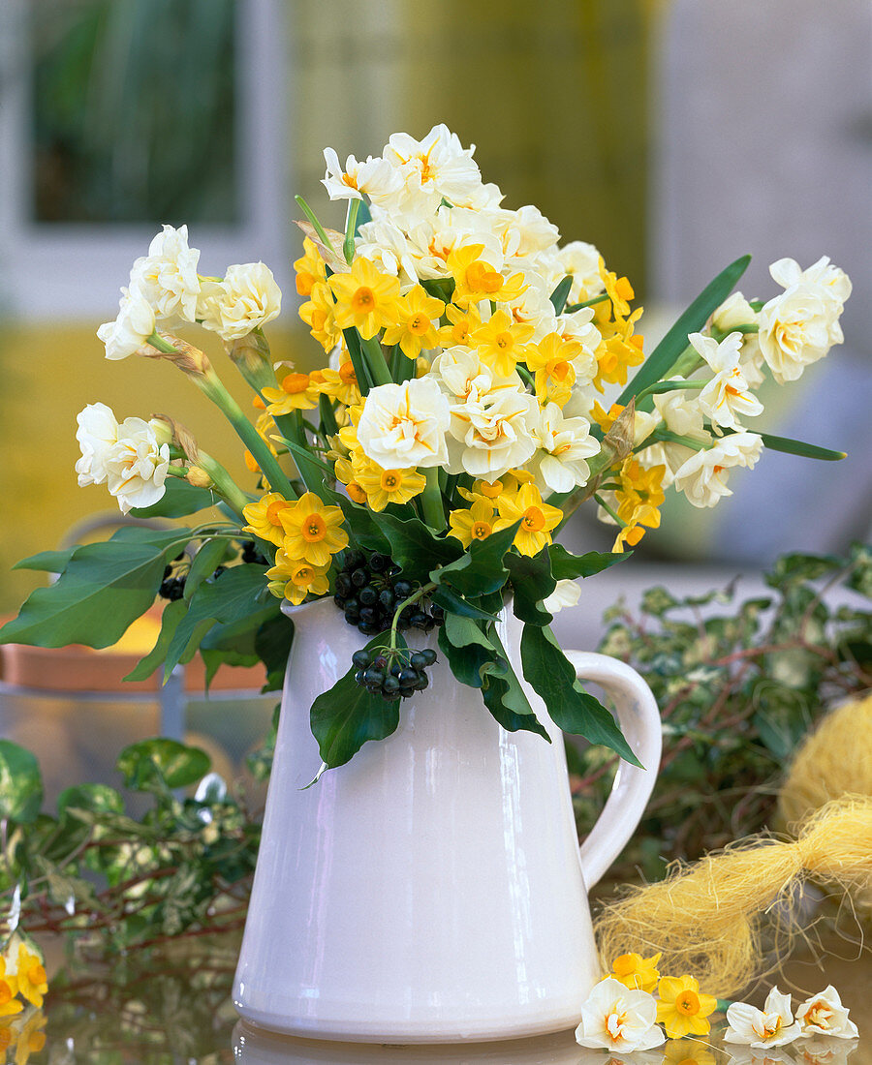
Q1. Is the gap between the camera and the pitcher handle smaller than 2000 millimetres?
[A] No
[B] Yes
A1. [B]

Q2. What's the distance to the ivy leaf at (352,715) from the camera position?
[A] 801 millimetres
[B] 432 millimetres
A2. [A]

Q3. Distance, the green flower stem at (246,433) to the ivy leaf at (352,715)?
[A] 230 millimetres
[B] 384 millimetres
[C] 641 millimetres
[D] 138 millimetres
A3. [D]

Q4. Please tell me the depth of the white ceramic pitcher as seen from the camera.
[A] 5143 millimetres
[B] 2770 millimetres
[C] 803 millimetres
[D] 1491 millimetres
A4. [C]

